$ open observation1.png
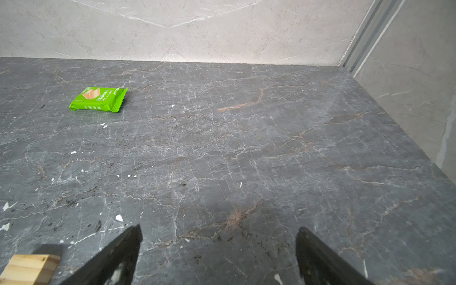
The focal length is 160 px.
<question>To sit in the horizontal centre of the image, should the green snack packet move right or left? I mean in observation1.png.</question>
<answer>Right.</answer>
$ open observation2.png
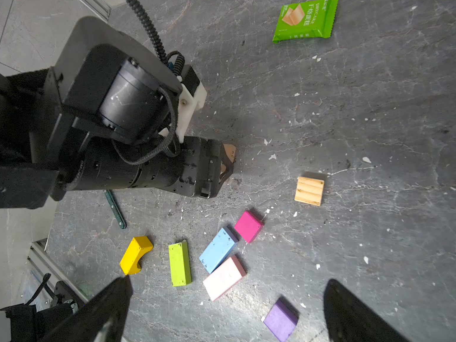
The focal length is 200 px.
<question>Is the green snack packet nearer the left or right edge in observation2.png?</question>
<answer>Right.</answer>
